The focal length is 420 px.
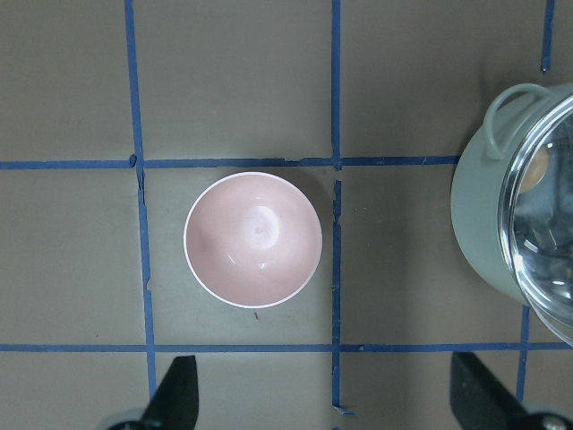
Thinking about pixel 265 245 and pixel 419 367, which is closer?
pixel 265 245

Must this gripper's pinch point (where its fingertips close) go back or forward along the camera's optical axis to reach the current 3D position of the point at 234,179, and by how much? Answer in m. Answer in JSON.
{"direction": "forward", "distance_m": 0.281}

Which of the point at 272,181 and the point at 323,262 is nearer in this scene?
the point at 272,181

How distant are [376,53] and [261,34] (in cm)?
13.4

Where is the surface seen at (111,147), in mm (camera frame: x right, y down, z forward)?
(-214, -84, 501)

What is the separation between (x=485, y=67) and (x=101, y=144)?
18.23 inches

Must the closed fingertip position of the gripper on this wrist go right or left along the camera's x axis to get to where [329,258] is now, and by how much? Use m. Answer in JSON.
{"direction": "right", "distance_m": 0.038}

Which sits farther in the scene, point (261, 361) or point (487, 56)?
point (261, 361)

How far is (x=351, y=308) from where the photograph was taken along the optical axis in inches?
20.70

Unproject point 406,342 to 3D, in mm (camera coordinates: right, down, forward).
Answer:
(150, 161, 531)

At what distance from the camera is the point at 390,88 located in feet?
1.597

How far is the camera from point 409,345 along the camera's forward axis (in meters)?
0.532

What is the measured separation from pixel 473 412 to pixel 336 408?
46.0 cm

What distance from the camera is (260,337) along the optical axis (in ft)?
1.749

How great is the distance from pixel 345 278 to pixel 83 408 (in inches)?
15.32

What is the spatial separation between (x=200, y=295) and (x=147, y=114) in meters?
0.231

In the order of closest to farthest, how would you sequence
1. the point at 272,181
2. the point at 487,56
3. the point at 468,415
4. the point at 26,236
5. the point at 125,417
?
the point at 468,415, the point at 272,181, the point at 487,56, the point at 26,236, the point at 125,417

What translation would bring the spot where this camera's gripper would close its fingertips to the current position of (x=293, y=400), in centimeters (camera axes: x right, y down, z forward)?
(-0.7, 18.4, 38.5)

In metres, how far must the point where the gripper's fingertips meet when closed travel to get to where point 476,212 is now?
0.318

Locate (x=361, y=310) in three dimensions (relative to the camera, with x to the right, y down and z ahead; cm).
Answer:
(9.2, 11.9, 52.6)

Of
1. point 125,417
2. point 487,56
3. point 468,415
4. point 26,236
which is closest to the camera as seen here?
point 468,415

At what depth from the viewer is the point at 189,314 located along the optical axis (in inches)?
20.89

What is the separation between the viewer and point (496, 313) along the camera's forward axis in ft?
1.718

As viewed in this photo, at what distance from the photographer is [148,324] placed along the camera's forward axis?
0.533 meters

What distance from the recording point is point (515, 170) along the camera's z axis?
36.9cm

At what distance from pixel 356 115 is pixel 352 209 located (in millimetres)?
112

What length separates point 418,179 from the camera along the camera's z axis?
50.2 centimetres
